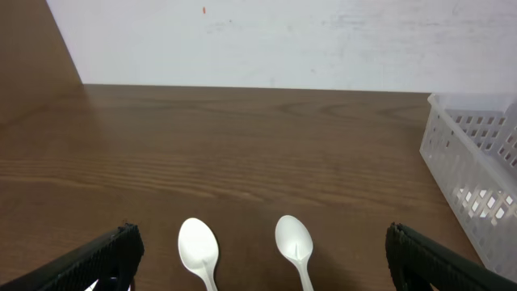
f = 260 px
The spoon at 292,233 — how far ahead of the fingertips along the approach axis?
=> Projected onto the approach axis, the distance from the fingertips to the spoon at 292,233 comes to 14 cm.
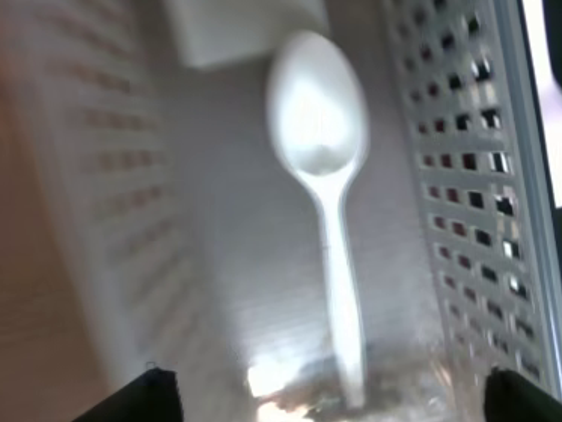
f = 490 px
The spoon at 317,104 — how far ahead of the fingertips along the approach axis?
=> Projected onto the approach axis, the distance from the fingertips to the spoon at 317,104 comes to 13 cm.
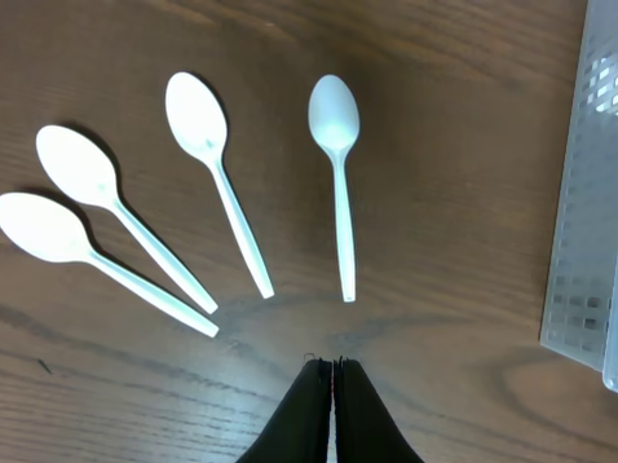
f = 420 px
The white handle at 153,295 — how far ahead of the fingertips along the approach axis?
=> Projected onto the approach axis, the distance from the fingertips to the white handle at 153,295 comes to 17 cm.
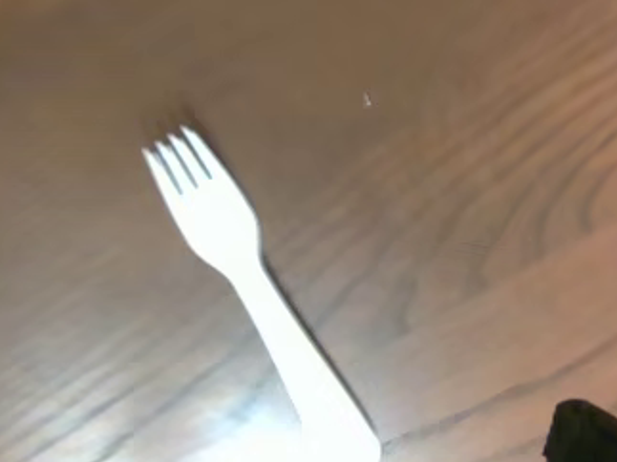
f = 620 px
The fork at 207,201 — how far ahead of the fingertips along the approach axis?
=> Projected onto the approach axis, the distance from the fingertips to the fork at 207,201 comes to 15 cm.
